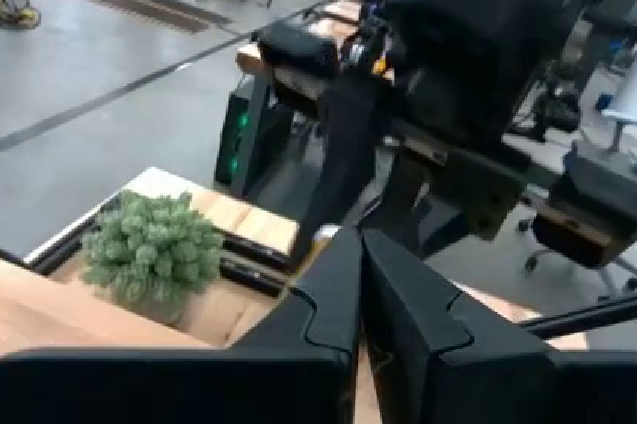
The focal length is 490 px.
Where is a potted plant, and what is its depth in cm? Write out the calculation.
Position in the image: (154, 242)
Edges: (107, 210), (195, 292)
Apparent size = sqrt((195 - 107)^2 + (292 - 210)^2) = 120 px
True size: about 13.0 cm
Distance = focal length * true size / apparent size = 490 * 13.0 / 120 = 53.1 cm
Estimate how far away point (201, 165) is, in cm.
246.7
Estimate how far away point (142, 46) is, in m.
3.684
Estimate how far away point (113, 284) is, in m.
0.492
